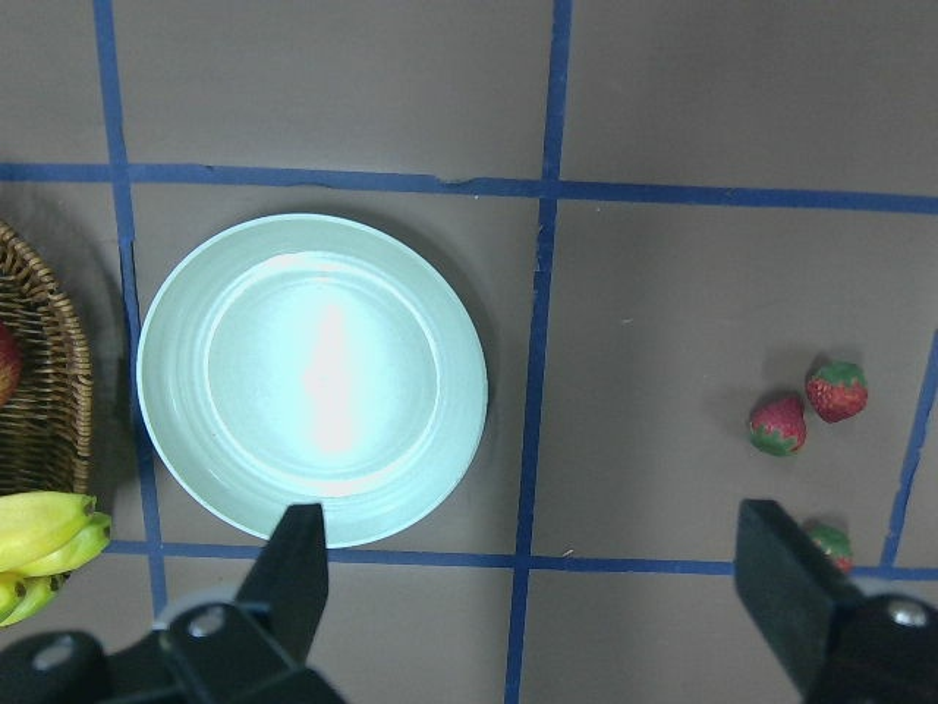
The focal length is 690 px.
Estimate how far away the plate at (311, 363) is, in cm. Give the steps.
Real size ~ 19.6 cm
Opposite edges: (138, 356), (486, 401)
Size in the image = sqrt((486 - 138)**2 + (401 - 356)**2) = 351 px
Distance = focal length * real size / size in the image = 690 * 19.6 / 351 = 38.5 cm
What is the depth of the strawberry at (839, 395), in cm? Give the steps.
Real size ~ 3.2 cm
Opposite edges: (827, 364), (848, 417)
Size in the image = sqrt((848 - 827)**2 + (417 - 364)**2) = 57 px
Distance = focal length * real size / size in the image = 690 * 3.2 / 57 = 38.7 cm
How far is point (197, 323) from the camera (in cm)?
38.7
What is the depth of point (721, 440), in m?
0.422
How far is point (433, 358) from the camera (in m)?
0.397
